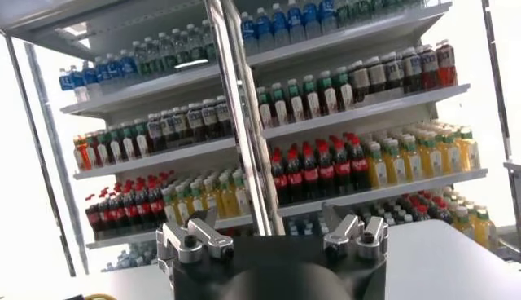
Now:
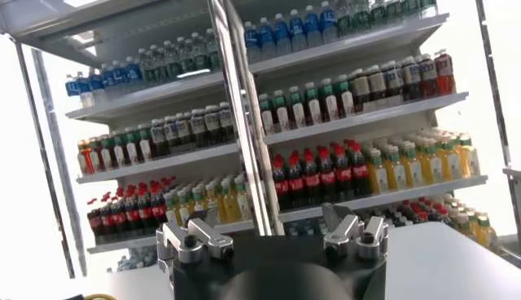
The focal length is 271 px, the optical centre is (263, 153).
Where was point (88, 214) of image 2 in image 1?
[86, 210]
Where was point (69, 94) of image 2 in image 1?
[63, 88]
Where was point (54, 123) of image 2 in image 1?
[49, 118]
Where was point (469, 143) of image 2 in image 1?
[470, 136]
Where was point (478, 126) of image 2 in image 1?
[479, 119]
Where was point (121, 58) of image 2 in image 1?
[115, 51]
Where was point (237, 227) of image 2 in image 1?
[236, 222]
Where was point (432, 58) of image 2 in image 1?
[434, 49]
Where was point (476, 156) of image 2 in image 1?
[477, 149]
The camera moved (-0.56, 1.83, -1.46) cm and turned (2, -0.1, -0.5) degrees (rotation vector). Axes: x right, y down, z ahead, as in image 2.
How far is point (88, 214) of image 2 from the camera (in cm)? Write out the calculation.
Same point in image 1: (86, 210)
Lens distortion: small
Corrected for the turn = (86, 210) rotated by (-2, 0.1, 0.5) degrees = (85, 218)
Disparity in y = 218 - 214 = 4 px, too small to triangulate
Depth by eye ~ 134.6 cm
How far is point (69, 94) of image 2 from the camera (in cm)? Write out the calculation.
Same point in image 1: (63, 88)
Lens distortion: small
Corrected for the turn = (63, 88) rotated by (-2, 0.1, 0.5) degrees = (66, 96)
Disparity in x = 66 - 69 = -3 px, too small to triangulate
Depth by eye ~ 137.3 cm
